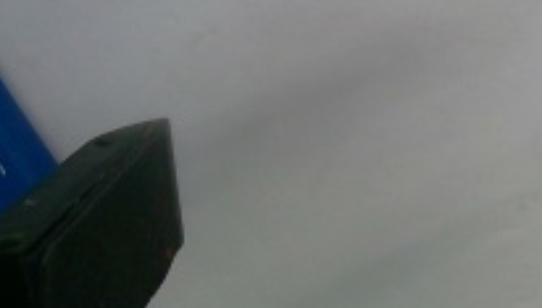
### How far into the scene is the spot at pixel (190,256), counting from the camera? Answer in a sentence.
Measured from the camera, the spot at pixel (190,256) is 18.1 centimetres away.

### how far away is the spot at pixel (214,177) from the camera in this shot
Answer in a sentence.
Measured from the camera, the spot at pixel (214,177) is 17.4 centimetres away.

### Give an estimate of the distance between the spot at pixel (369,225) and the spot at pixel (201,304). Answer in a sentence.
The distance separating the spot at pixel (369,225) and the spot at pixel (201,304) is roughly 5.7 centimetres.

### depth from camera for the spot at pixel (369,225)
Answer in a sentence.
The depth of the spot at pixel (369,225) is 17.7 centimetres.

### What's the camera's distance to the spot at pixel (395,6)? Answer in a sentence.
From the lens, the spot at pixel (395,6) is about 15.7 centimetres away.

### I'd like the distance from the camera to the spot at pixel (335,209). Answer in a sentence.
The spot at pixel (335,209) has a depth from the camera of 17.6 centimetres.

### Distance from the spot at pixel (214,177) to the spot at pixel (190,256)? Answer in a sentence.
The estimated distance from the spot at pixel (214,177) to the spot at pixel (190,256) is 2.6 centimetres.

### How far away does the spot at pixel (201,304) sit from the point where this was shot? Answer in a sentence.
The distance from the camera to the spot at pixel (201,304) is 18.6 centimetres.

